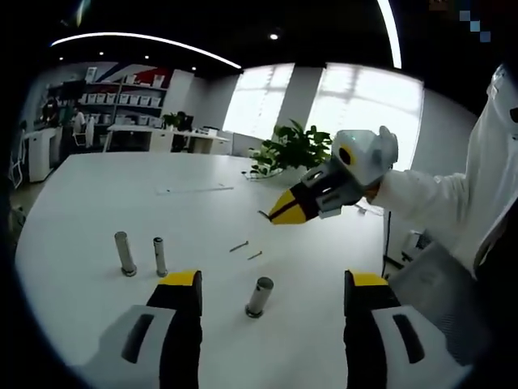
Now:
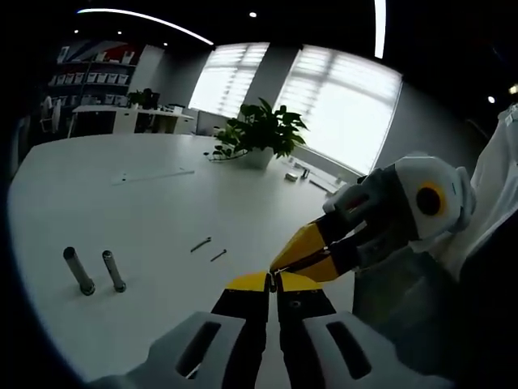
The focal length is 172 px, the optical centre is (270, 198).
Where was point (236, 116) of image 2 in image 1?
[270, 137]
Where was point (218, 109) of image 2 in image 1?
[252, 131]
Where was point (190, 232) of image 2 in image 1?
[230, 235]
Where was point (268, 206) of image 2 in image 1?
hidden
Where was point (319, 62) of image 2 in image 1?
[344, 80]
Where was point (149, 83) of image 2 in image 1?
[182, 107]
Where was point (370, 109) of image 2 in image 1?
[397, 122]
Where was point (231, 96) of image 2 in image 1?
[264, 119]
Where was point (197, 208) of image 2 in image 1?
[237, 217]
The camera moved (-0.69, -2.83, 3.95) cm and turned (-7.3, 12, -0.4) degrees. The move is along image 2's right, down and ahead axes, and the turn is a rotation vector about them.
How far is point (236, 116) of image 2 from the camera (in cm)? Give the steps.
Match in image 1: (270, 137)
Lens distortion: too large to triangulate
Estimated depth: about 294.6 cm
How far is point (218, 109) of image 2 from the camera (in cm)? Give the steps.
Match in image 1: (252, 131)
Lens distortion: too large to triangulate
Estimated depth: about 310.6 cm
